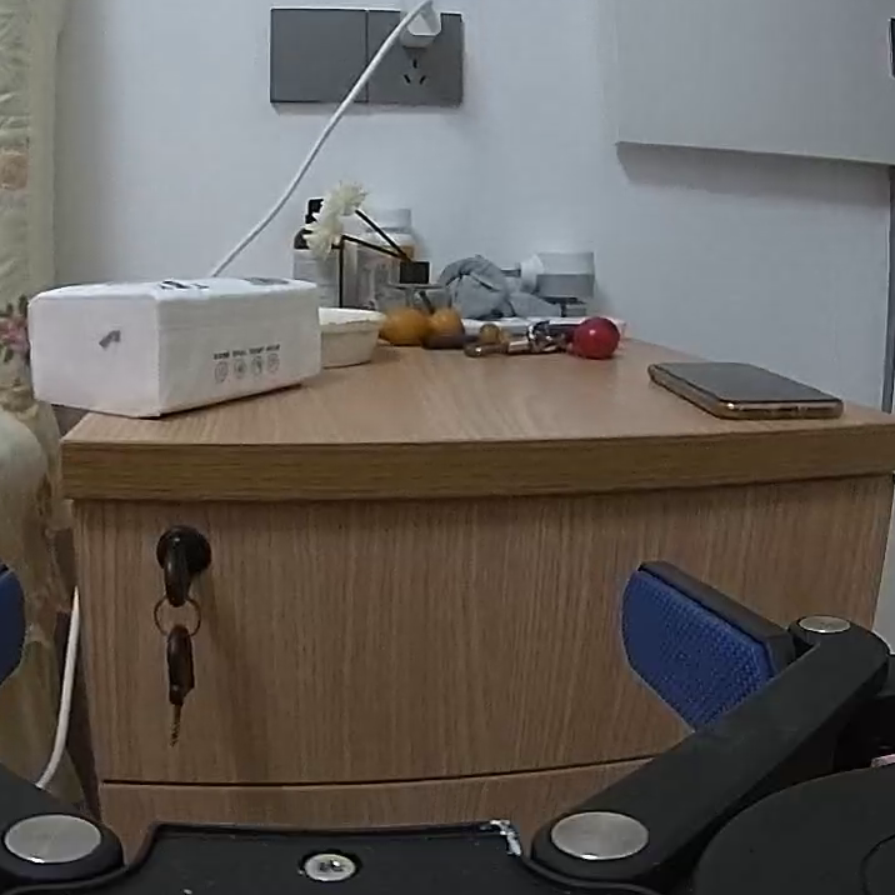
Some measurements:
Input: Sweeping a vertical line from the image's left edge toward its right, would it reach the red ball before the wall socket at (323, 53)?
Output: no
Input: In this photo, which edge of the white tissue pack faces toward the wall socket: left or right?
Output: right
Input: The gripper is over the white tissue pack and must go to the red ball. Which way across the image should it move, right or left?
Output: right
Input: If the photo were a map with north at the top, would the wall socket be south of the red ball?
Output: no
